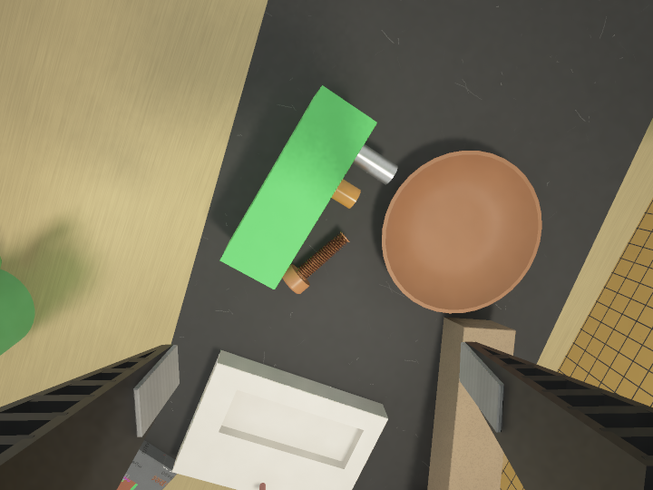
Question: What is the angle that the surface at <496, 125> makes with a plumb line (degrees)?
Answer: roughly 90°

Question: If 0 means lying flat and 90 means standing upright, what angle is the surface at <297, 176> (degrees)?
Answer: roughly 0°

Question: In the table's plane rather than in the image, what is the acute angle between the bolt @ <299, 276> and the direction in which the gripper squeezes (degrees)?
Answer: roughly 41°

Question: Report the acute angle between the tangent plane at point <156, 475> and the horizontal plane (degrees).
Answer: roughly 0°

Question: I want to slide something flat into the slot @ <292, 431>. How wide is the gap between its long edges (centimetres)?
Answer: roughly 4.2 cm

